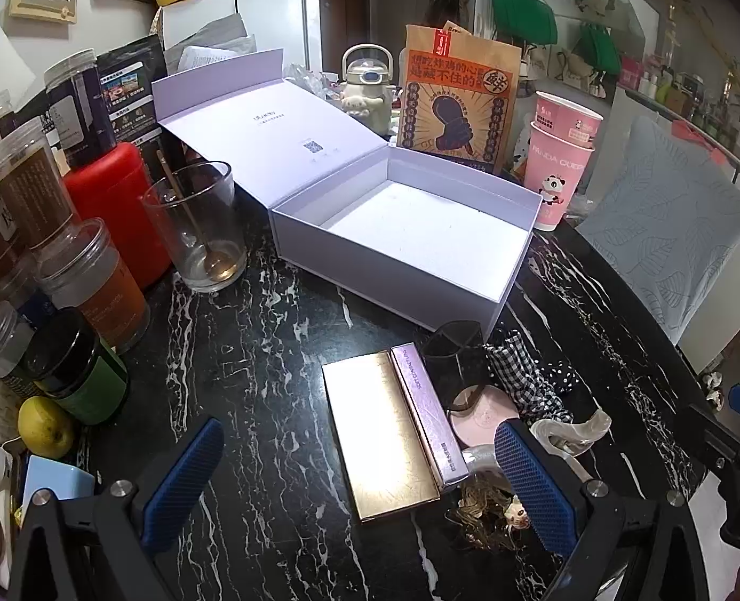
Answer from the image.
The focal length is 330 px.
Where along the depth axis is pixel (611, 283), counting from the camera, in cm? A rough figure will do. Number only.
33
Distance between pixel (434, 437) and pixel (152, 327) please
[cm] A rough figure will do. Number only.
27
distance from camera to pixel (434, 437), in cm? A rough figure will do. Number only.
16
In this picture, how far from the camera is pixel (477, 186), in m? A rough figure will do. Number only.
0.39
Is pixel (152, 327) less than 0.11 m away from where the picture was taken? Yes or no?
No.
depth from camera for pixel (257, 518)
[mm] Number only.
163
